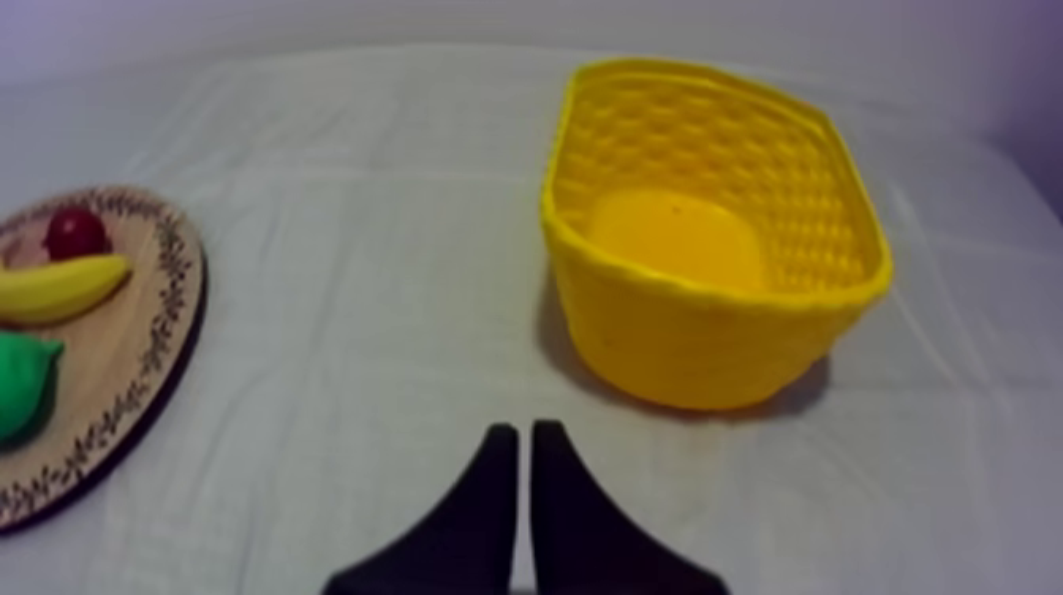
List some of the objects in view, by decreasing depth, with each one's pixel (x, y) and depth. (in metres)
- yellow basket: [711, 234]; 0.432 m
- red toy fruit: [73, 231]; 0.323 m
- yellow toy banana: [56, 291]; 0.297 m
- round wooden plate: [121, 360]; 0.296 m

